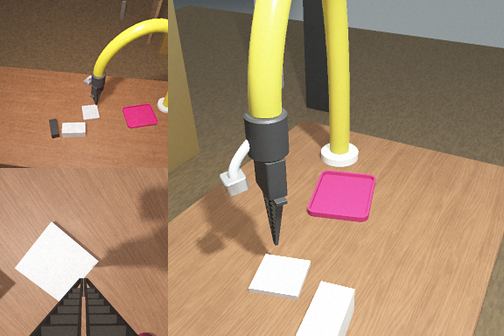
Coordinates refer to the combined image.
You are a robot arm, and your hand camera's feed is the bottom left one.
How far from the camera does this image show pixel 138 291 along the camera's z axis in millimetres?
185

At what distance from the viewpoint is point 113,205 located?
0.540 feet

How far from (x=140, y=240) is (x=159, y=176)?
3.35 inches

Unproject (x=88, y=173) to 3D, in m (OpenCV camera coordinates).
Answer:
(0.006, -0.101, 0.158)

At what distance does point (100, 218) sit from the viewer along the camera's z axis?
0.549ft

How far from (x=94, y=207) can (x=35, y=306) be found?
16.9 cm

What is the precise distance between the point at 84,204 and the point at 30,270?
0.116 meters

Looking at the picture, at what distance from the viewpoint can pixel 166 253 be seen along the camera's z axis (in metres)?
0.176

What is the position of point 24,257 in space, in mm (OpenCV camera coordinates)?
(-81, 8, 167)

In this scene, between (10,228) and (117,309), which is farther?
(117,309)

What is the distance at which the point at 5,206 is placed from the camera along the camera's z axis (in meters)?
0.164

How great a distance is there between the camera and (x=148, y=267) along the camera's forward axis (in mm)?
179

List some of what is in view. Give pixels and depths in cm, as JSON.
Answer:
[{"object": "tile", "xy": [56, 262], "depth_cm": 16.8}]

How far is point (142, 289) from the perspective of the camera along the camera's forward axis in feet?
0.606

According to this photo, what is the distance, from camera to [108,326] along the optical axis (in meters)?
0.065

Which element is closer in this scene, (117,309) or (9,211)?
(9,211)

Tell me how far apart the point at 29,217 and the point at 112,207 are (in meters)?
0.113
